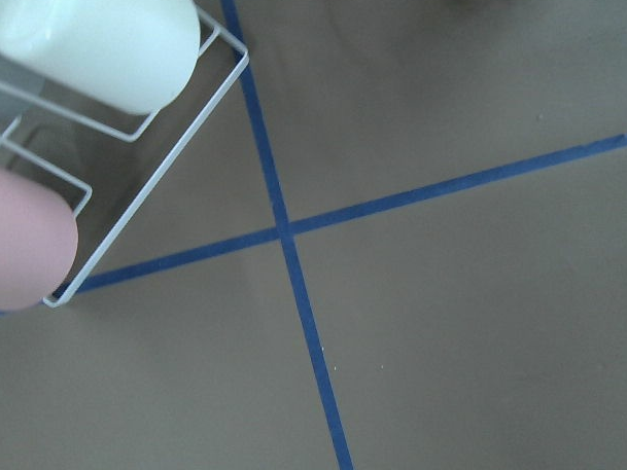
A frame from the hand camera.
### If I'm looking through this camera, how far away is the spot at column 584, row 297? Report lengths in centimeters.
It's 36.0 cm away.

### Say the depth of the spot at column 140, row 159. Report lengths in centimeters.
Approximately 35.0 cm.

### Depth of the spot at column 534, row 2 from the viewer? Report lengths in centimeters.
35.9 cm or so.

### How far back from the lens is the spot at column 521, row 372? Report lengths in centimeters.
Looks like 35.8 cm.

### Depth reading at the spot at column 16, row 359? Report lengths in centimeters.
About 34.7 cm from the camera.

### What is the distance between the spot at column 460, row 135 and the spot at column 140, row 159, measured point to point? Report lengths in centimeters.
About 23.7 cm apart.

